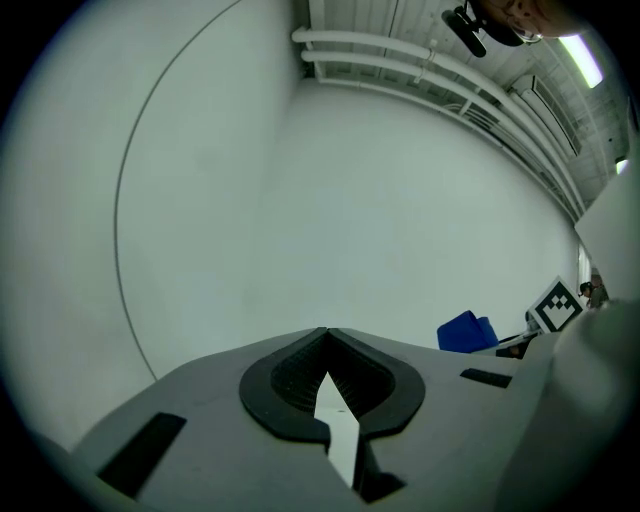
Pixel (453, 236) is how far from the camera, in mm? 843
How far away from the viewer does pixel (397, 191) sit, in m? 0.862
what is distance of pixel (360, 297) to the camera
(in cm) 86.0
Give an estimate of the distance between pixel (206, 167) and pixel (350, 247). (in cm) 79.0
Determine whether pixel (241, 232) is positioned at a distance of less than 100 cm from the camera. Yes.
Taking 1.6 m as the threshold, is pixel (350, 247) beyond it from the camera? No.
